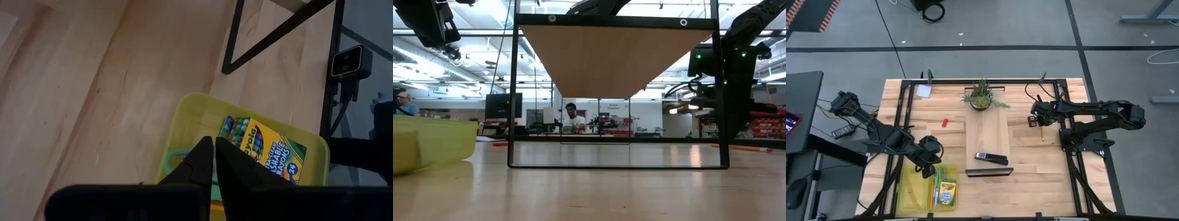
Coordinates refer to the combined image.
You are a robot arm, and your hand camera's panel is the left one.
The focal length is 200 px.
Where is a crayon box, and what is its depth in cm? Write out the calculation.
Pixel: (264, 147)
Edge pixels: (223, 124), (302, 166)
Apparent span = sqrt((302 - 223)^2 + (166 - 124)^2) = 89 px
True span: about 12.0 cm
Depth = focal length * true span / apparent span = 200 * 12.0 / 89 = 27.0 cm
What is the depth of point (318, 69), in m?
0.345
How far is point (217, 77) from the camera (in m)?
0.280
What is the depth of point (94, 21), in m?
0.236
